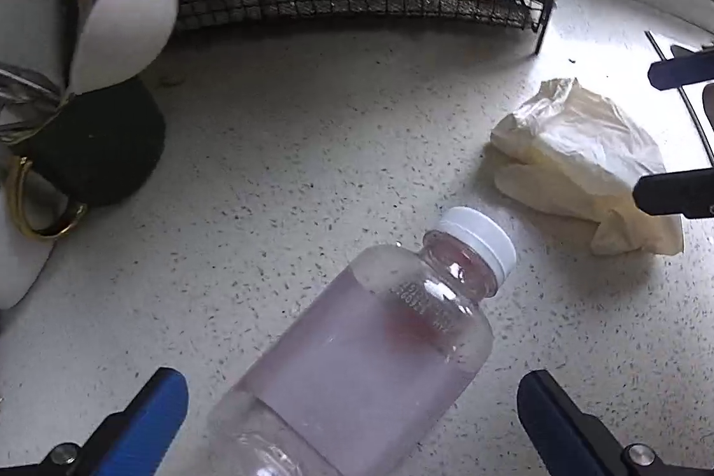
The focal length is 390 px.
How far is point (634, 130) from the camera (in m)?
0.184
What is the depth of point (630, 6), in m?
0.257
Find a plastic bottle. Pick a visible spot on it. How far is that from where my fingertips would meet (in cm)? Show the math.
Where the fingertips would meet: at (349, 358), depth ≈ 13.1 cm
Plastic bottle: at (335, 405), depth ≈ 14.8 cm
Ahead = object depth − fingertip depth = 14.8 − 13.1 = 1.7 cm
Right of the fingertips ≈ -0.6 cm
Down from the fingertips ≈ 2.5 cm
Total distance = √(ahead² + right² + down²) = √(1.7² + (-0.6)² + 2.5²) = 3.1 cm
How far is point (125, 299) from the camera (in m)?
0.189
